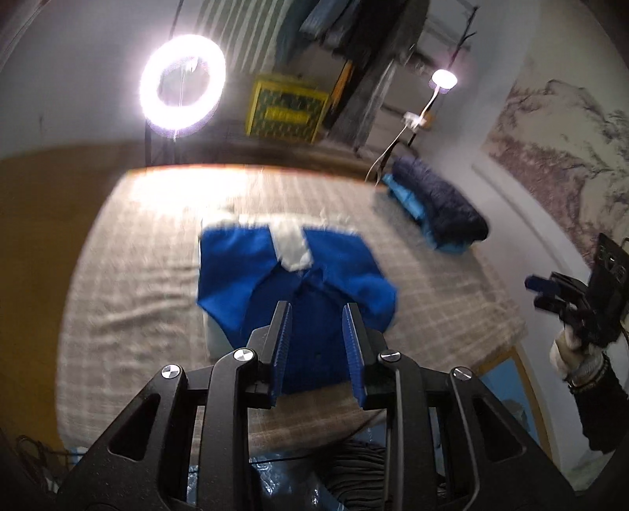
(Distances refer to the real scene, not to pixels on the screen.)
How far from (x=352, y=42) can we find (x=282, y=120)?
493mm

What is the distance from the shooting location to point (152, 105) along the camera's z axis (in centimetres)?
45.8

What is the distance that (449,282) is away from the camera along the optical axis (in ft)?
1.940

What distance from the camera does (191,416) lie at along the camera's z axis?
2.28 inches

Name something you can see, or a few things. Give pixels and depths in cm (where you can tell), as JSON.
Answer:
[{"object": "small lamp", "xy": [443, 80], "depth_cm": 81.8}, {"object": "pale checked bed", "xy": [130, 298], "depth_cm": 31.0}, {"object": "bright ring light", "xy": [183, 80]}, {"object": "yellow crate", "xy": [289, 108], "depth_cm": 99.1}]

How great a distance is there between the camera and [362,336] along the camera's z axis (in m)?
0.094

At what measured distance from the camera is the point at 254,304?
315mm

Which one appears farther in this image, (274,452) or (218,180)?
(218,180)

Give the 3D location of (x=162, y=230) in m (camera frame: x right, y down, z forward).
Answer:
(-0.313, -0.034, 0.427)

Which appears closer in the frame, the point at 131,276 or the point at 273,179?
the point at 131,276

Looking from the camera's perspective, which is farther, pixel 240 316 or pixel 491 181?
pixel 491 181

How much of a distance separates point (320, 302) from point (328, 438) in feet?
0.676

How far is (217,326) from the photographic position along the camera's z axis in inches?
11.82

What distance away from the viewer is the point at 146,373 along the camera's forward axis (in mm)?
244

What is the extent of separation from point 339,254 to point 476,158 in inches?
57.17

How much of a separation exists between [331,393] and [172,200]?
20.34 inches

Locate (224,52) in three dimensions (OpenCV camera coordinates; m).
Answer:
(-0.401, -0.858, 0.762)

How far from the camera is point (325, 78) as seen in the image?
110.3 cm
